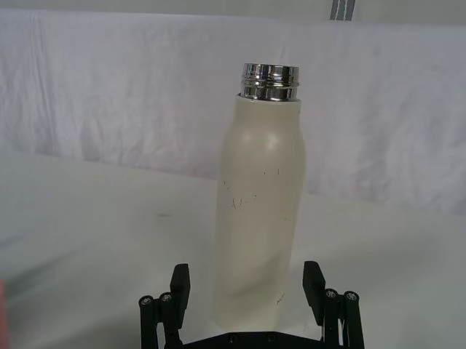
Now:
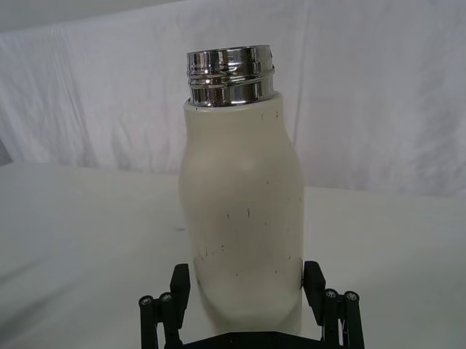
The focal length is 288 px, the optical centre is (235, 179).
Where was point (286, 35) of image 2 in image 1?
[264, 59]
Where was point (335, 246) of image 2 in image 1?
[298, 232]
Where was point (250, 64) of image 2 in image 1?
[287, 77]
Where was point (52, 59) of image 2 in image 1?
[26, 43]
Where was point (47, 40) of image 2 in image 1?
[24, 23]
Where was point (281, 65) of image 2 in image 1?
hidden
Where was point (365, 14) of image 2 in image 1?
[327, 53]
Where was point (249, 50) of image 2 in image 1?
[288, 68]
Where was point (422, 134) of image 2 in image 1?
[362, 153]
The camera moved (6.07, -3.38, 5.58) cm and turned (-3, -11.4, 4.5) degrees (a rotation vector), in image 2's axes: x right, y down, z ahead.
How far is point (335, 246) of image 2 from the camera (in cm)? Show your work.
Same point in image 1: (298, 232)
Lens distortion: small
Without the rotation = (298, 232) rotated by (3, 11.4, -4.5) degrees = (365, 212)
Disparity in y = 212 - 246 = -34 px
Pixels from centre = 212 - 179 = 33 px
Depth = (focal length × move down - pixels from centre × move ahead) / disparity = (288 × (-3.38) - 33 × 5.58) / (-34) = (-973.44 - 184.14) / (-34) = -1157.58 / (-34) = 34.0 cm
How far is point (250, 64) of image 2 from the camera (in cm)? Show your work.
Same point in image 1: (287, 77)
Lens distortion: small
Without the rotation = (287, 77) rotated by (3, 11.4, -4.5) degrees = (341, 47)
Disparity in x = 341 - 250 = 91 px
Pixels from centre = 341 - 235 = 106 px
Depth = (focal length × move right - pixels from centre × move ahead) / disparity = (288 × 6.07 - 106 × 5.58) / 91 = (1748.16 - 591.48) / 91 = 1156.68 / 91 = 12.7 cm
